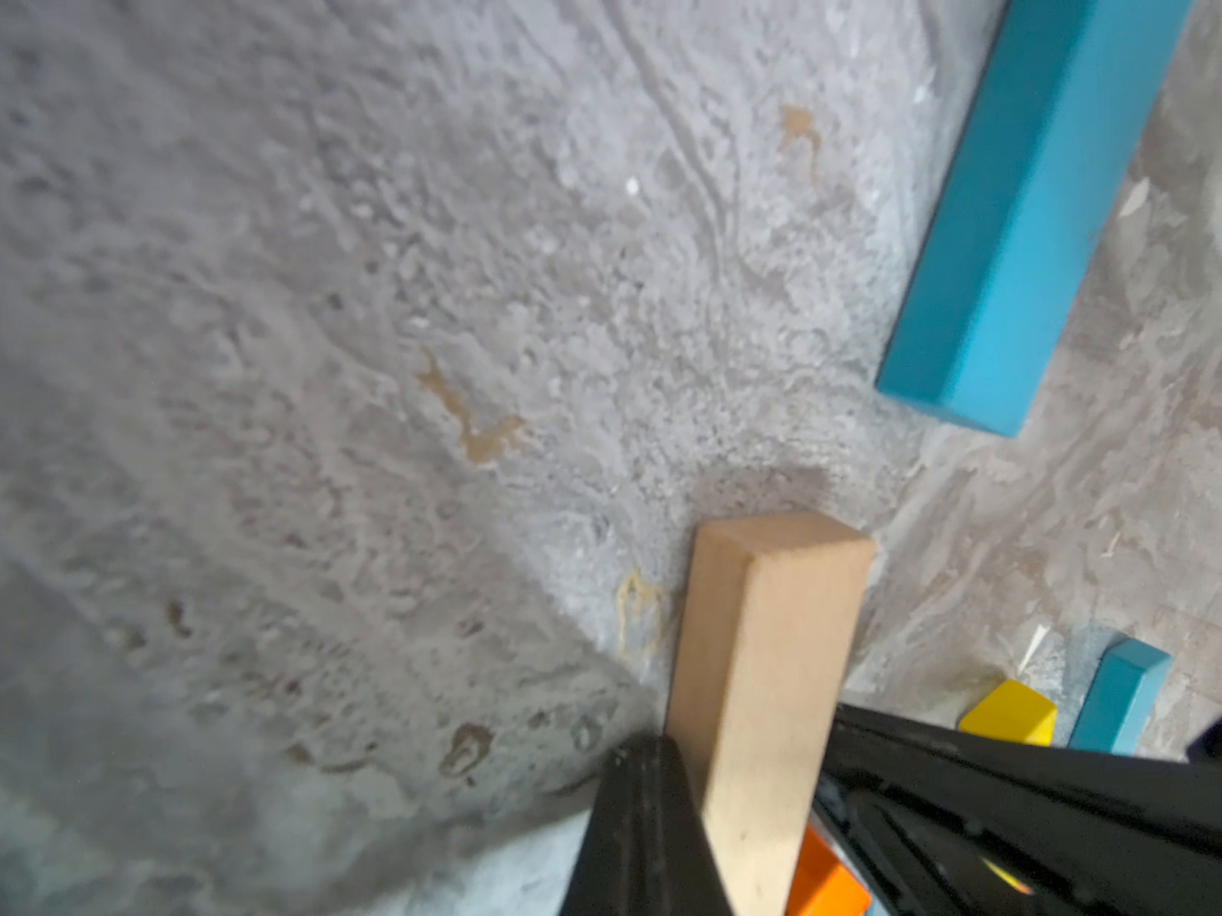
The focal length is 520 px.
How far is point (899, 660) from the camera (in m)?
0.135
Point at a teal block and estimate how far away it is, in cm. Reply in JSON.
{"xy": [1082, 55], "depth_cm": 7.9}
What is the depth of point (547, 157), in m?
0.060
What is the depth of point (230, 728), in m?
0.061
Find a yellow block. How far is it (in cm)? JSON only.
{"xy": [1016, 713], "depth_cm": 16.3}
